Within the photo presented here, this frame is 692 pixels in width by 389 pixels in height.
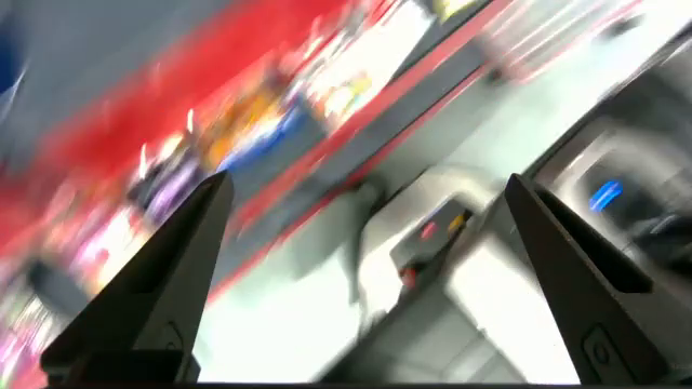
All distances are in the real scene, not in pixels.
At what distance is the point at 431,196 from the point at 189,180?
58.9cm

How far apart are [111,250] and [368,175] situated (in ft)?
2.373

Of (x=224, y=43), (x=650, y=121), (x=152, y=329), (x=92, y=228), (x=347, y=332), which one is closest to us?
(x=152, y=329)

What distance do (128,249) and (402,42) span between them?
21.79 inches

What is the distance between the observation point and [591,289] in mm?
82

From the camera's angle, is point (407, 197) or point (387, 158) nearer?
point (407, 197)

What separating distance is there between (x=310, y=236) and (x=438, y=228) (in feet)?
1.211

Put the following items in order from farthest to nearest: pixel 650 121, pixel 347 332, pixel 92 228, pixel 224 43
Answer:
pixel 347 332, pixel 92 228, pixel 650 121, pixel 224 43

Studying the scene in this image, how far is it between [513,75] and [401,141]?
0.437 m

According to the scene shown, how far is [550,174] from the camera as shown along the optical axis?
33.1cm

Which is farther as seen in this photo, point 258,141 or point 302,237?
point 302,237

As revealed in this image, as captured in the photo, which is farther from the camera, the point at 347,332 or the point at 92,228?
the point at 347,332

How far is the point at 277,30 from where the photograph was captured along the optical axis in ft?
0.667

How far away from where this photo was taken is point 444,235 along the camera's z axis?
3.010ft

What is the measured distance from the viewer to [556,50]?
1.193 m

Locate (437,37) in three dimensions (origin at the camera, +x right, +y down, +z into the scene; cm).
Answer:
(16.9, -30.3, 64.2)

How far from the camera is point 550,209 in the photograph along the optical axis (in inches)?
4.23

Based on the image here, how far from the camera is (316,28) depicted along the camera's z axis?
0.225 m

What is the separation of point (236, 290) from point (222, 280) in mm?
89

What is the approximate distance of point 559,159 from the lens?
13.34 inches

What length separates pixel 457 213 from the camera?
93.4 centimetres

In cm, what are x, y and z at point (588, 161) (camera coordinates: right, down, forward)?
(22.8, -3.9, 32.9)

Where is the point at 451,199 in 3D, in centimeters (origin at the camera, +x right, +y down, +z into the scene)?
(27.8, -1.0, 92.5)
